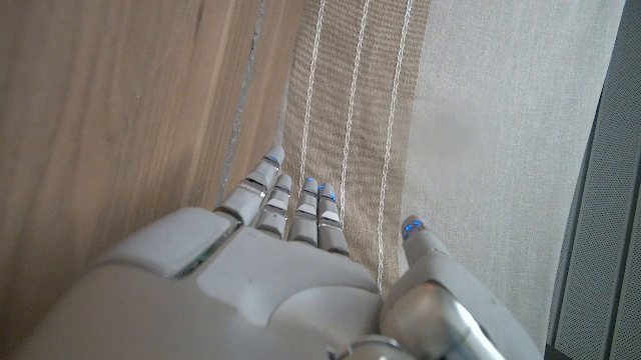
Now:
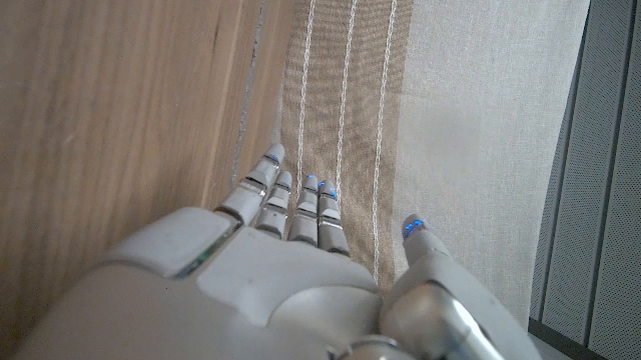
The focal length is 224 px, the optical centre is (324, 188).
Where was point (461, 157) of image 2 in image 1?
[476, 169]
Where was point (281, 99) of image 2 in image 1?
[286, 99]
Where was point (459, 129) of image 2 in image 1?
[475, 139]
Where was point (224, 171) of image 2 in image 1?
[212, 176]
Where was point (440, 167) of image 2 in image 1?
[453, 179]
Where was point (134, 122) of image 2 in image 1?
[60, 114]
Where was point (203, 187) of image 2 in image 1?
[181, 195]
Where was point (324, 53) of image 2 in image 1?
[332, 52]
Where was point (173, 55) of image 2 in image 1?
[131, 31]
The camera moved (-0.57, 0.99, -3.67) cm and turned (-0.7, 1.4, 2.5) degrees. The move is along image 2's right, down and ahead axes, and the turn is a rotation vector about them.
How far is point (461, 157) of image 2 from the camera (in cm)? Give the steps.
In image 1: (476, 169)
Lens distortion: small
With the camera's turn undone = (476, 169) rotated by (0.7, -1.4, -2.5) degrees = (467, 160)
Parallax in x = 467 - 461 = 6 px, too small to triangulate
Estimated depth ~ 62.0 cm
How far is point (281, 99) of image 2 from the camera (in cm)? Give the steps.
In image 1: (286, 99)
Lens distortion: small, but non-square pixels can throw off triangulation
Estimated depth ~ 57.2 cm
